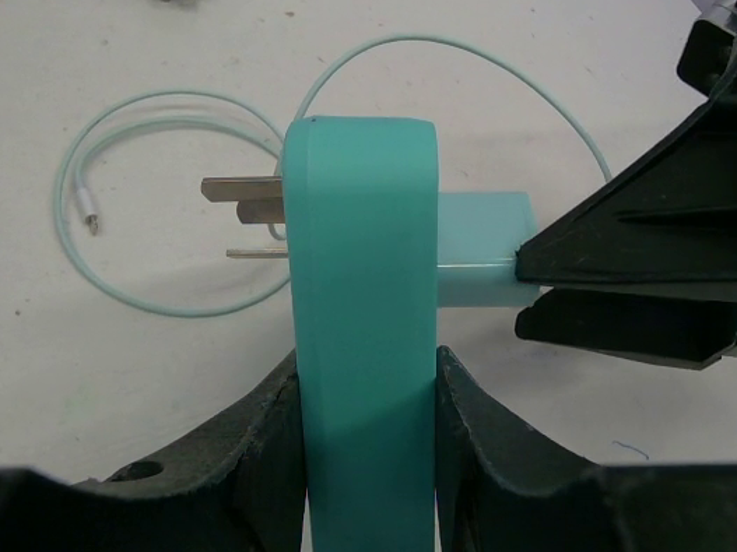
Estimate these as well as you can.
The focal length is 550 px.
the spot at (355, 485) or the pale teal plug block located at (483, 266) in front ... the spot at (355, 485)
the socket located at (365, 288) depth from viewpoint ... 110 millimetres
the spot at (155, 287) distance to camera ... 266 millimetres
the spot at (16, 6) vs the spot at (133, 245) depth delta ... 50 millimetres
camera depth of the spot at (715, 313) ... 218 millimetres
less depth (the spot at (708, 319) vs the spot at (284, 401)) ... the spot at (284, 401)
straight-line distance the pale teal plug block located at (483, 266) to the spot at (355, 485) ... 84 millimetres
